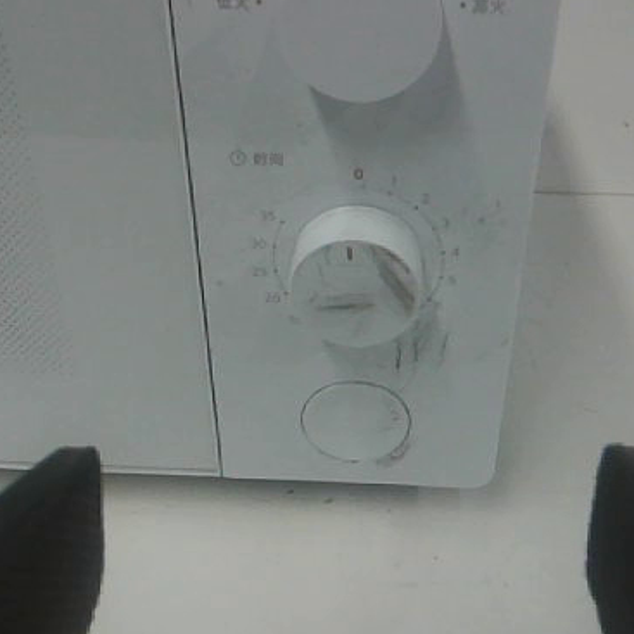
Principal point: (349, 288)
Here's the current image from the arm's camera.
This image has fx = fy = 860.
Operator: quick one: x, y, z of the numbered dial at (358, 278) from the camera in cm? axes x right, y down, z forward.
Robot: [0.3, -0.2, 23.0]
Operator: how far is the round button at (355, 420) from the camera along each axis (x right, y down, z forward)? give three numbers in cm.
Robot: [0.2, 4.4, 28.1]
